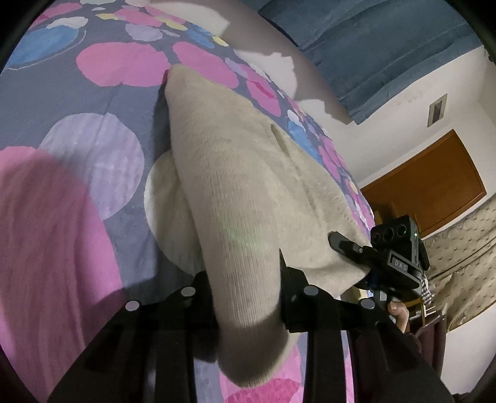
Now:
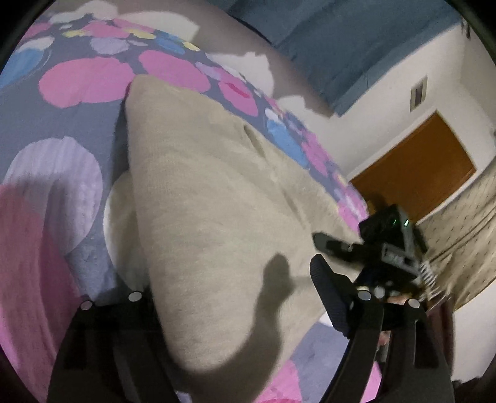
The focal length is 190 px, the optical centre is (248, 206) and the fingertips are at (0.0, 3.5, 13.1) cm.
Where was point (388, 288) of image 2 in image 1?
[390, 294]
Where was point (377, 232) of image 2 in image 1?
[387, 239]
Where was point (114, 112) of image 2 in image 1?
[153, 96]
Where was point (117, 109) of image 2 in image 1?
[155, 94]
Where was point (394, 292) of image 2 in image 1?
[395, 298]
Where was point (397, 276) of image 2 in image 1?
[400, 282]
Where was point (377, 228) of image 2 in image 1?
[388, 235]
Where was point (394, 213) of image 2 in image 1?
[404, 223]
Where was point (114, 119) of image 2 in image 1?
[153, 103]
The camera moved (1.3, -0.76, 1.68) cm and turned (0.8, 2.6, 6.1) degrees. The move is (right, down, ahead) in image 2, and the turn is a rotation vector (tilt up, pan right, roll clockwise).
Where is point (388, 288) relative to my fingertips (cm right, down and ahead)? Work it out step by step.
Same point in image 1: (390, 294)
Lens distortion: too large to triangulate
Estimated depth ≈ 16.9 cm
Right of the camera ≈ 17.2 cm
Down from the camera ≈ 10.2 cm
From the fingertips = (right, down, depth) - fingertips = (17.2, 10.2, 16.9) - (0.0, 3.5, 13.1) = (17.2, 6.7, 3.8) cm
Between the fingers? no
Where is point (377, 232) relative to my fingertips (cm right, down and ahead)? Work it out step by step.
Same point in image 1: (387, 239)
Lens distortion: too large to triangulate
Estimated depth ≈ 22.2 cm
Right of the camera ≈ 18.2 cm
Down from the camera ≈ 3.8 cm
From the fingertips = (right, down, depth) - fingertips = (18.2, 3.8, 22.2) - (0.0, 3.5, 13.1) = (18.2, 0.3, 9.1) cm
Between the fingers? no
